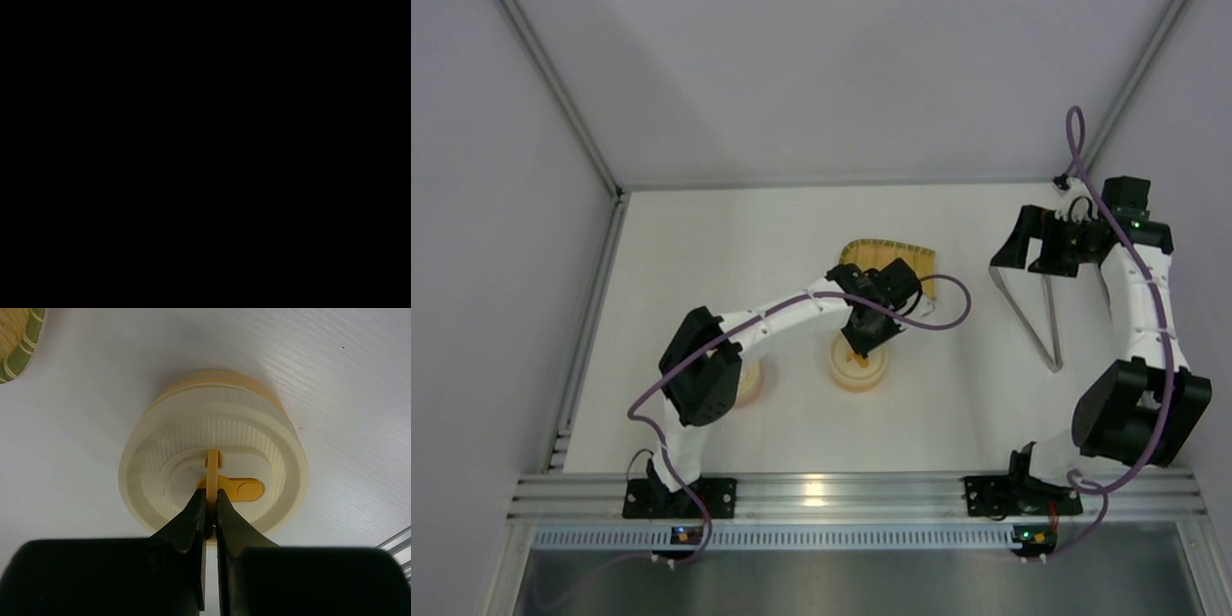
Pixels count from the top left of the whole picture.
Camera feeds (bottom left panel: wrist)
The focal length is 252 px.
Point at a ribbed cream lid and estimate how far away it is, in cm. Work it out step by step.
Pixel: (161, 482)
Opposite edges: (123, 449), (304, 452)
Size in the image = sqrt((304 - 123)^2 + (452 - 449)^2) = 181 px
True size ≈ 10.1 cm
Distance = focal length * true size / size in the image = 252 * 10.1 / 181 = 14.1 cm
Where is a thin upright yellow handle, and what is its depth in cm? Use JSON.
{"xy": [213, 462], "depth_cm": 13.8}
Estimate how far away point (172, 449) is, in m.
0.142
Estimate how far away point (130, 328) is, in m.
0.169
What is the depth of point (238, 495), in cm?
15.3
